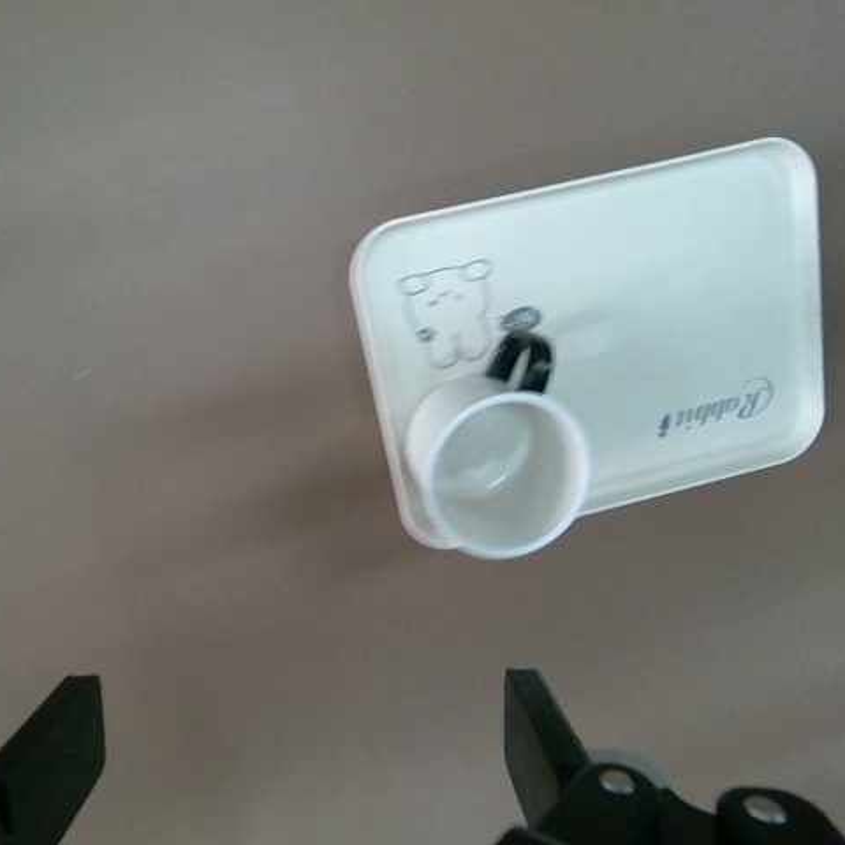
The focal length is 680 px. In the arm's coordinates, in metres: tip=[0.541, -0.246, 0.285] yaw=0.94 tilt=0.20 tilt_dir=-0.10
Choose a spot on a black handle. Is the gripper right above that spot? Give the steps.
Black handle: at (518, 342)
Spot straight below the gripper: (289, 414)
Offset right in the picture ≈ 0.144 m
Offset up in the picture ≈ 0.045 m
Picture right, in the arm's axes = (cos(yaw), sin(yaw)) = (cos(0.94), sin(0.94)) = (0.590, 0.808)
Picture up, in the arm's axes = (-sin(yaw), cos(yaw)) = (-0.808, 0.590)
Move = offset right × picture right + offset up × picture up = 0.144 × (0.590, 0.808) + 0.045 × (-0.808, 0.590) = (0.049, 0.143) m
New position = tip + move = (0.541, -0.246) + (0.049, 0.143) = (0.590, -0.103) m
Length of the move = √(0.049² + 0.143²) = 0.151 m
Lined up (within 0.02 m)? 0.151 ≥ 0.02, so no
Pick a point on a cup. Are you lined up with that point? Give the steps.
Cup: at (499, 458)
Spot straight below the gripper: (289, 414)
Offset right in the picture ≈ 0.141 m
Offset up in the picture ≈ -0.037 m
Picture right, in the arm's axes = (cos(yaw), sin(yaw)) = (cos(0.94), sin(0.94)) = (0.590, 0.808)
Picture up, in the arm's axes = (-sin(yaw), cos(yaw)) = (-0.808, 0.590)
Move = offset right × picture right + offset up × picture up = 0.141 × (0.590, 0.808) + (-0.037) × (-0.808, 0.590) = (0.113, 0.092) m
New position = tip + move = (0.541, -0.246) + (0.113, 0.092) = (0.654, -0.154) m
Length of the move = √(0.113² + 0.092²) = 0.146 m
Lined up (within 0.02 m)? 0.146 ≥ 0.02, so no
